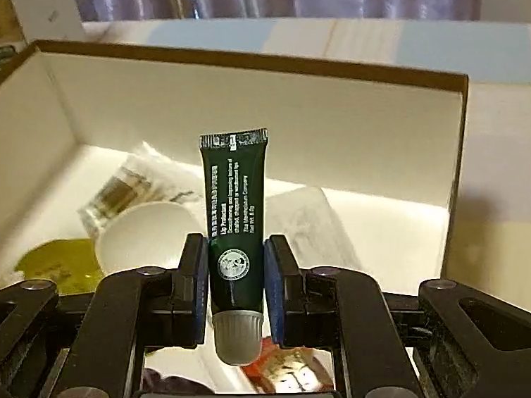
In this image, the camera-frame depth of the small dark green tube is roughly 119 mm.
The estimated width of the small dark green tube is 12 mm.
